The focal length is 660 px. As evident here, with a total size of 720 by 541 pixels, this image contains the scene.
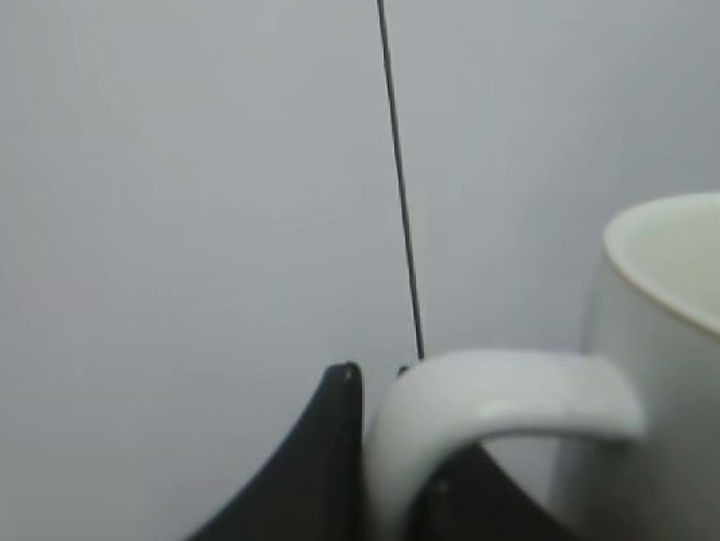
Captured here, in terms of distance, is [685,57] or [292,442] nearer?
[292,442]

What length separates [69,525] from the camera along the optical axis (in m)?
0.423

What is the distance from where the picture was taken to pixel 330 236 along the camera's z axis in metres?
0.421

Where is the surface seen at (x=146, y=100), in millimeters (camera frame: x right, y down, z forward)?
(-124, -98, 383)

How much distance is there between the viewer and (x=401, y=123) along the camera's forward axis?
417mm

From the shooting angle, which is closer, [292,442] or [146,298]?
[292,442]

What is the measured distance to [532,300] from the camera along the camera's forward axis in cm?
46.1

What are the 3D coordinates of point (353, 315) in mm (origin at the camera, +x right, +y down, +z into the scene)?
(-4, 29, 434)

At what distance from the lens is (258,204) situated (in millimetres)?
408

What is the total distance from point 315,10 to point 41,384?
0.276m

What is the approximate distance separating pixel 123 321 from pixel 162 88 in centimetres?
14.1

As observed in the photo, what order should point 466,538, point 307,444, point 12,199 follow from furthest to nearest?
point 12,199 → point 307,444 → point 466,538

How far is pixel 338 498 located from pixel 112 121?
1.158 ft

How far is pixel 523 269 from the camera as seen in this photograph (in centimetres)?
45.5

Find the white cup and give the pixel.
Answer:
(700, 368)

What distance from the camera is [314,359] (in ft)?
1.425

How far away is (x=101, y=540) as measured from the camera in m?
0.429

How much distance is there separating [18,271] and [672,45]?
44.0cm
